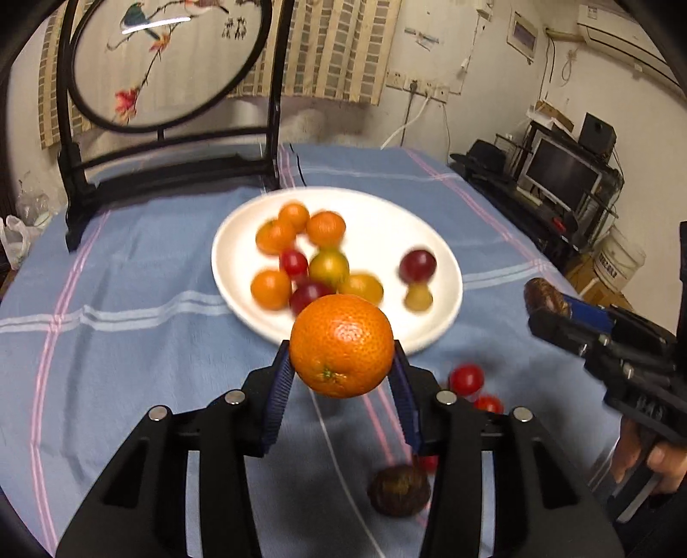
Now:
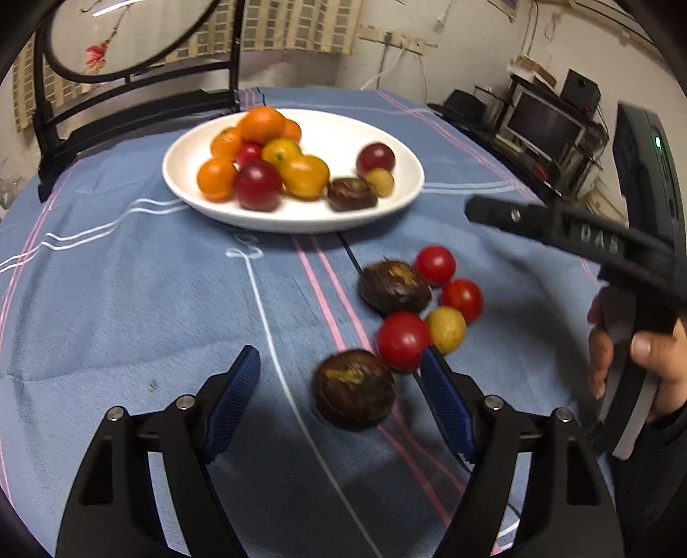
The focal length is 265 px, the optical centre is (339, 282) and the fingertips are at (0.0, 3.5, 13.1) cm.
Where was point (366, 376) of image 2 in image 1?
[411, 485]
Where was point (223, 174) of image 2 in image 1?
[278, 287]
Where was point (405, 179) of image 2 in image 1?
[445, 288]
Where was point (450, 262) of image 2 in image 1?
[479, 379]
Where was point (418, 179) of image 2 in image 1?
[458, 288]
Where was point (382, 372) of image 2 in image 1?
[422, 482]
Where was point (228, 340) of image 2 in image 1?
[299, 456]
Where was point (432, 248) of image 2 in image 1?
[465, 367]
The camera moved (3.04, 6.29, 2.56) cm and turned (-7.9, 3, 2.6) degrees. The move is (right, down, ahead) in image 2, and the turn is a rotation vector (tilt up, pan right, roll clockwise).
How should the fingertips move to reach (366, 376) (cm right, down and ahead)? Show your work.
Match in image 1: (411, 485)
Lens distortion: too large to triangulate
Estimated depth ~ 11.5 cm
Right of the camera ~ 1.2 cm
Down from the camera ~ 4.3 cm
Offset = (right, down, depth) - fingertips = (1.2, 4.3, 11.5) - (0.0, 3.5, 13.1) = (1.2, 0.8, -1.6) cm
If I closed now, would that point be between the fingertips? yes
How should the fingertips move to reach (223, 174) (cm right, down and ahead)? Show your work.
Match in image 1: (278, 287)
Lens distortion: too large to triangulate
Estimated depth ~ 17.6 cm
Right of the camera ~ -8.9 cm
Down from the camera ~ -8.3 cm
Offset = (right, down, depth) - fingertips = (-8.9, -8.3, 17.6) - (0.0, 3.5, 13.1) = (-8.9, -11.8, 4.5) cm
If I closed now, would that point be between the fingertips? no
